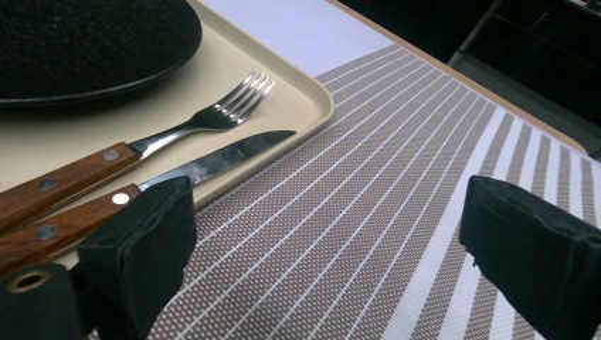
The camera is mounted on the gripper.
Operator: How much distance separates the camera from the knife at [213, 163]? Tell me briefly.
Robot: About 16.9cm from the camera.
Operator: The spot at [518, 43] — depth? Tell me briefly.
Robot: 142.4cm, roughly.
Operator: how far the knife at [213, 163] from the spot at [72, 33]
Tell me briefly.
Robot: Approximately 13.6cm.
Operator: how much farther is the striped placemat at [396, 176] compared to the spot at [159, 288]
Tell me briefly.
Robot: Estimated 15.5cm.
